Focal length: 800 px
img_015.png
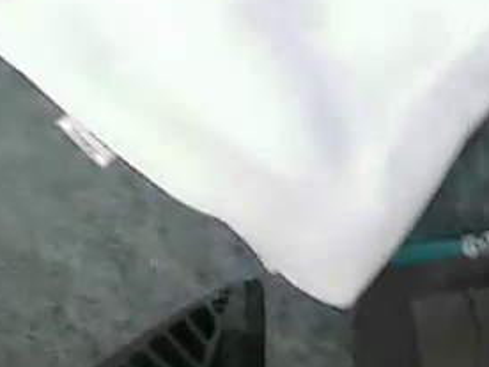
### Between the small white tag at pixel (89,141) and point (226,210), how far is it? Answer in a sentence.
Point (226,210) and the small white tag at pixel (89,141) sit about 1.5 inches from each other.

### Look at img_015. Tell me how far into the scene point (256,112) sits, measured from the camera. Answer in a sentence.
Point (256,112) is at a depth of 7.5 inches.

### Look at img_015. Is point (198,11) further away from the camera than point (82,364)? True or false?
False

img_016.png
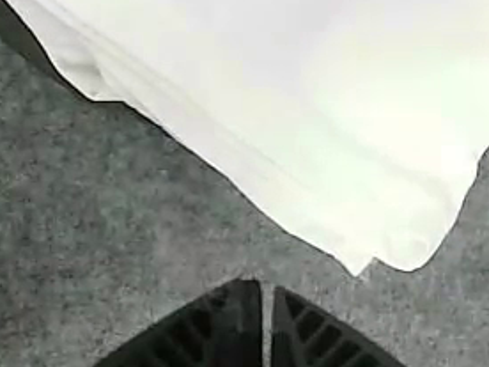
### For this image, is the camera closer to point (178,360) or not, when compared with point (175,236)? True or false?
True

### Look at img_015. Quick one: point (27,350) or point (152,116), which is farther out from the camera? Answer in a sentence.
Checking point (152,116) against point (27,350), the farther from the camera turns out to be point (27,350).

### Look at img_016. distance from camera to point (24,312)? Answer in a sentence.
Point (24,312) appears at a camera distance of 10.8 inches.

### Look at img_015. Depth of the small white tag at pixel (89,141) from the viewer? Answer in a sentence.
From where the picture was taken, the small white tag at pixel (89,141) is about 8.0 inches away.

